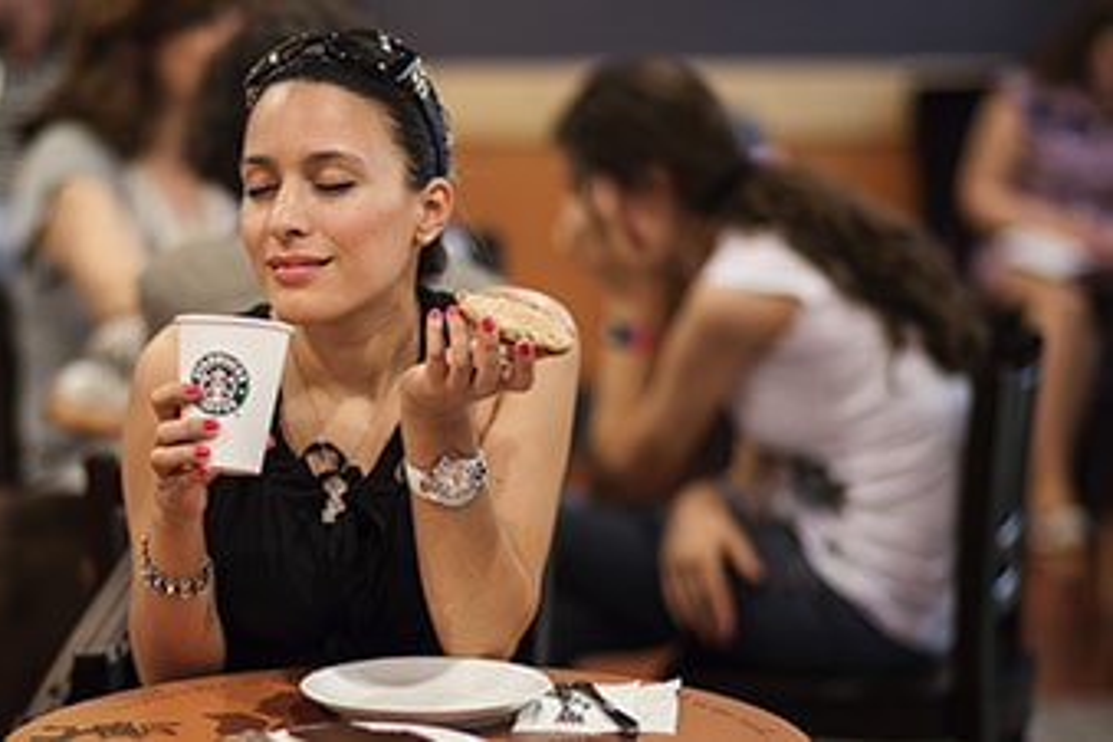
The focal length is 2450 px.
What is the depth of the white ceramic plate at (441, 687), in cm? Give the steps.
Opposite edges: (298, 684), (543, 695)
Physical size ≈ 21.9 cm
Apparent size = sqrt((543 - 298)^2 + (695 - 684)^2) = 245 px
Depth = focal length * physical size / apparent size = 2450 * 21.9 / 245 = 219.0 cm
